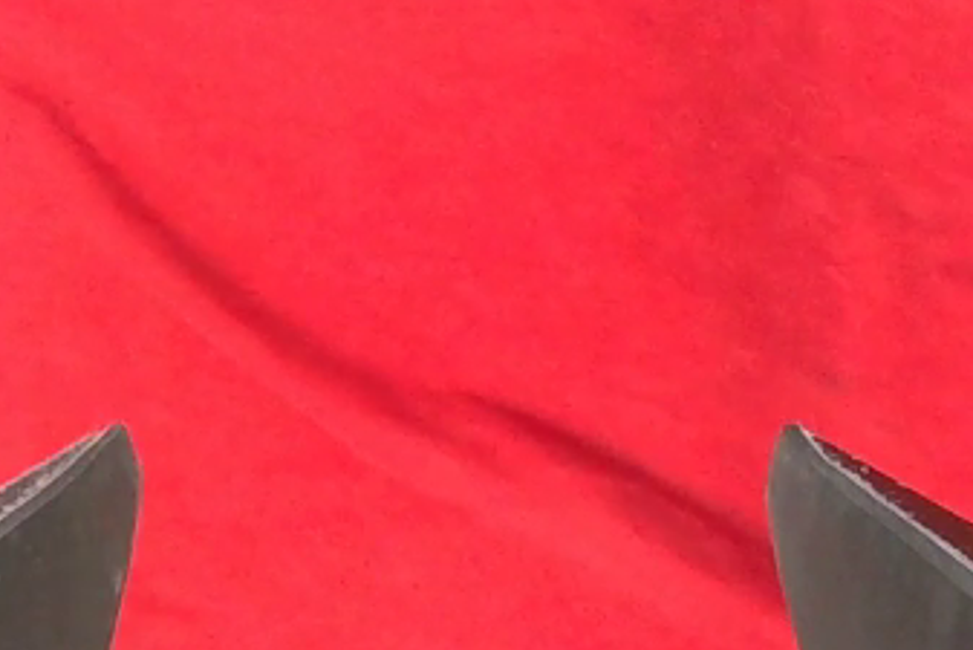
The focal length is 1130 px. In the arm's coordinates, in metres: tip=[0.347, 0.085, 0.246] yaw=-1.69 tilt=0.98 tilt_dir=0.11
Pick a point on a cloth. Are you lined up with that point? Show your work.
Cloth: at (463, 70)
Going straight down, the gripper lands at: (676, 419)
Gap right in the image ≈ -0.071 m
Gap up in the image ≈ 0.121 m
Image right, in the arm's axes = (cos(yaw), sin(yaw)) = (cos(-1.69), sin(-1.69)) = (-0.119, -0.993)
Image up, in the arm's axes = (-sin(yaw), cos(yaw)) = (0.993, -0.119)
Move = gap right × image right + gap up × image up = -0.071 × (-0.119, -0.993) + 0.121 × (0.993, -0.119) = (0.129, 0.056) m
New position = tip + move = (0.347, 0.085) + (0.129, 0.056) = (0.476, 0.141) m
Distance to move = √(0.129² + 0.056²) = 0.141 m
Lined up (within 0.02 m)? 0.141 ≥ 0.02, so no
